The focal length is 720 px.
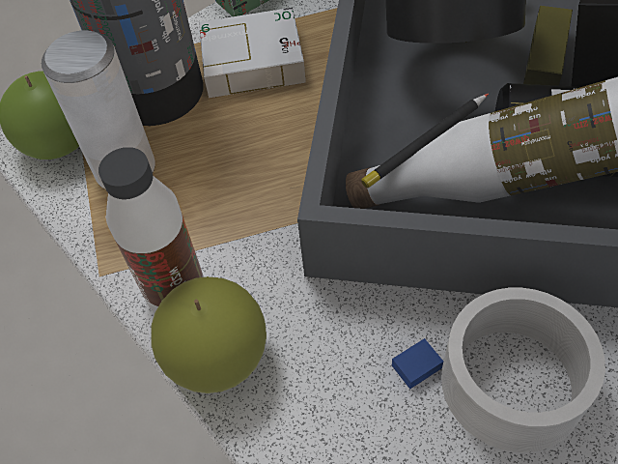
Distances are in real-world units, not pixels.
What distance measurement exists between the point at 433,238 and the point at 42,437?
96.1 centimetres

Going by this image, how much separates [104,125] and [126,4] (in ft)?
0.305

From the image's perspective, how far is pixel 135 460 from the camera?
3.847 feet

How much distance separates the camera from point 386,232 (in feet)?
1.586

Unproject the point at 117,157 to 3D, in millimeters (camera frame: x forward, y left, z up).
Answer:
(431, 116, 45)

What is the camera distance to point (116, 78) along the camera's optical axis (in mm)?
518

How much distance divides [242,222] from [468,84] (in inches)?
9.42

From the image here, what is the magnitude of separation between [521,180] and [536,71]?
0.537 ft

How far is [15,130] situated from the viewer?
0.582 m

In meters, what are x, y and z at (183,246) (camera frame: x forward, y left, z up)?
(0.484, 0.084, -0.009)

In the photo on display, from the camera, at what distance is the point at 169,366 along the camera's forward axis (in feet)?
1.502

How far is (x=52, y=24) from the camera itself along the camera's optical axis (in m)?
1.817

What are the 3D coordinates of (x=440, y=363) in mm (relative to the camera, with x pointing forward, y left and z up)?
(491, -89, -89)

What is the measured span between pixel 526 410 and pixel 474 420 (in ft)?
0.157

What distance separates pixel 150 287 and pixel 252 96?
235 millimetres

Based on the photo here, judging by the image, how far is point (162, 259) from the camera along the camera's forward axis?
1.551 feet

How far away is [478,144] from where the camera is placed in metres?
0.496

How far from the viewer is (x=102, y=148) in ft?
1.816
